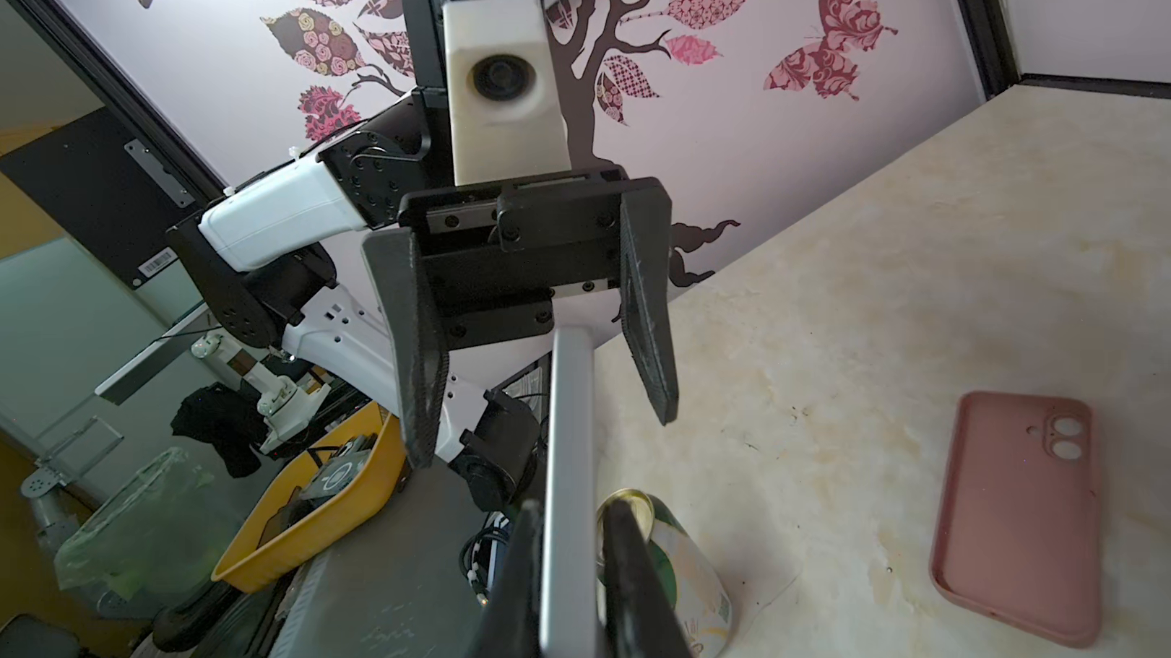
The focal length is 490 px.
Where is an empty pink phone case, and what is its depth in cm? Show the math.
Pixel: (1020, 517)
Endpoints: (1012, 625), (1035, 396)
Size in the image = √((1035 − 1012)² + (625 − 396)²) = 230 px
Real size ≈ 15.4 cm
Distance from the camera = focal length × real size ÷ size in the image = 490 × 15.4 ÷ 230 = 32.8 cm
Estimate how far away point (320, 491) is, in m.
0.82
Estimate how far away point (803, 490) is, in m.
0.41
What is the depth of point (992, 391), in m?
0.37
